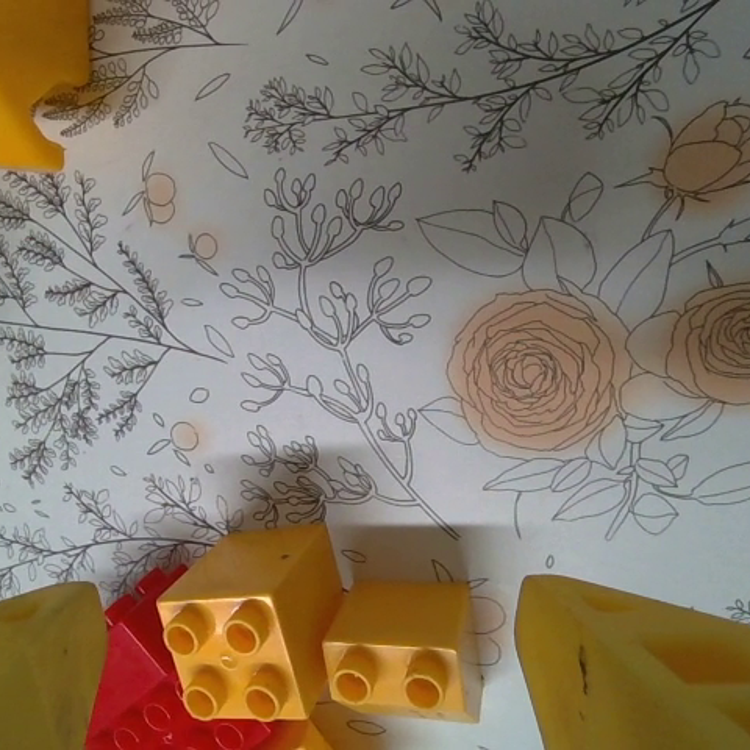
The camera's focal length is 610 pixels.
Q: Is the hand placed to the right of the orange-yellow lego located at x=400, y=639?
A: no
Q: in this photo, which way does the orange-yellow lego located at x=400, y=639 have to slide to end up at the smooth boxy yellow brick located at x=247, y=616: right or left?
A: left
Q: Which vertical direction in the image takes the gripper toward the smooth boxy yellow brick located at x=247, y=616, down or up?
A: down
